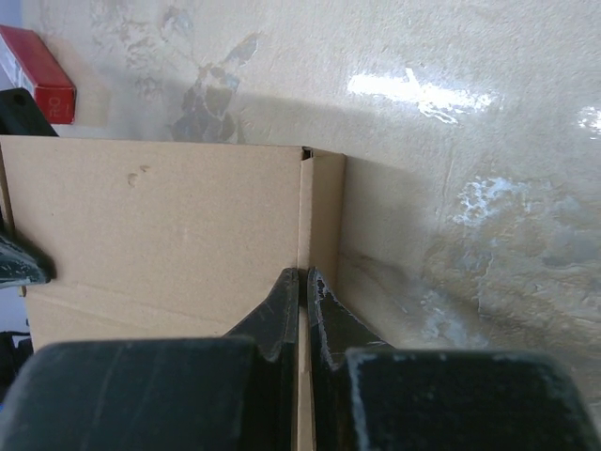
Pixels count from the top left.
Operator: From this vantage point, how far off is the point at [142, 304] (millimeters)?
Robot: 186 millimeters.
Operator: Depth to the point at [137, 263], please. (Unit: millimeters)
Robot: 181 millimeters.
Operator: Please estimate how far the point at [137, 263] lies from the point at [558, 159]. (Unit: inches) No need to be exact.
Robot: 7 inches.
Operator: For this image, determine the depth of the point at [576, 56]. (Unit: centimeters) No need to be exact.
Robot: 12 centimeters.
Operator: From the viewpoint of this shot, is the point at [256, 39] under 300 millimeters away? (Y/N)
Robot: Y.
